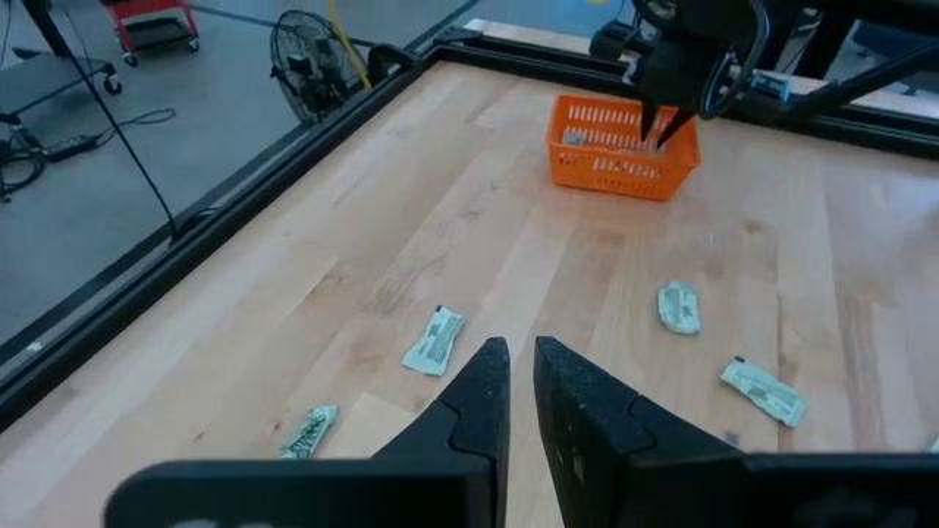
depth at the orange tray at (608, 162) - 469 millimeters
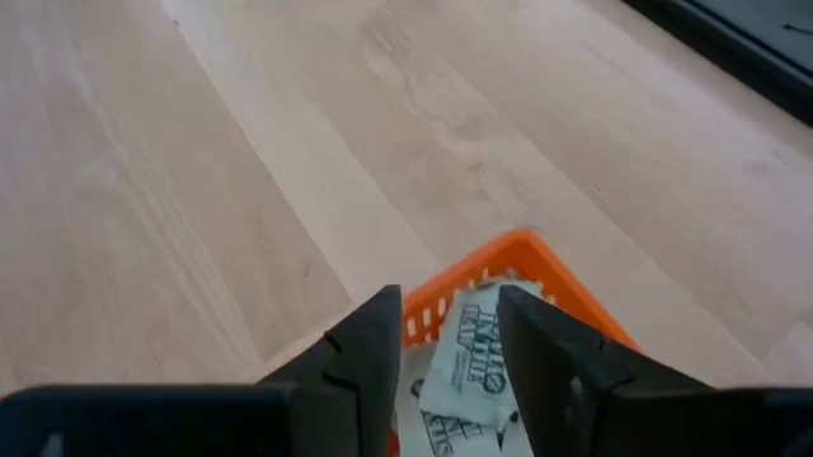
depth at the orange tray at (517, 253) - 150 millimeters
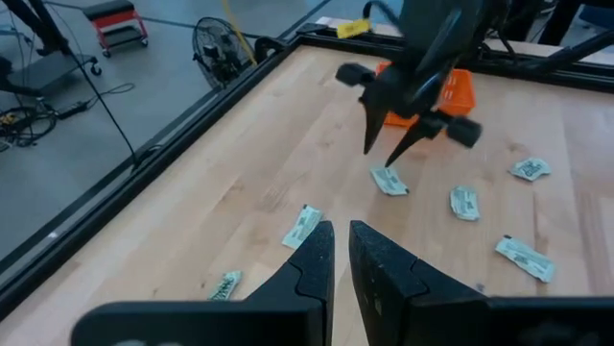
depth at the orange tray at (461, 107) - 455 millimeters
